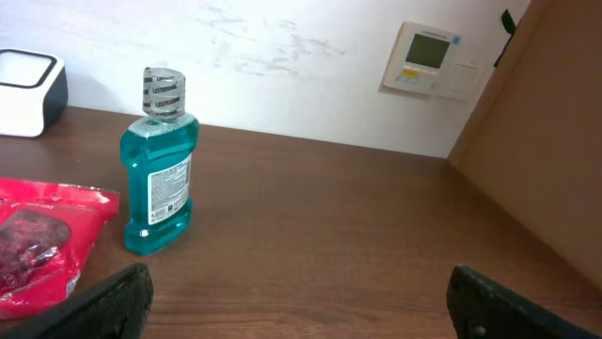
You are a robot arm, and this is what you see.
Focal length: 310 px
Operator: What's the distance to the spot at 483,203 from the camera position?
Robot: Somewhere near 23.0 in.
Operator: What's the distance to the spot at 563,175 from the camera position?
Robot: Somewhere near 20.2 in.
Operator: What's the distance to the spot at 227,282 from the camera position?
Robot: Somewhere near 11.6 in.
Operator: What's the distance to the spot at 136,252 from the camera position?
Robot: Somewhere near 11.6 in.
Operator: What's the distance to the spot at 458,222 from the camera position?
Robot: Somewhere near 19.7 in.
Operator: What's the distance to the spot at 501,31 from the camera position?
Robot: Somewhere near 24.4 in.
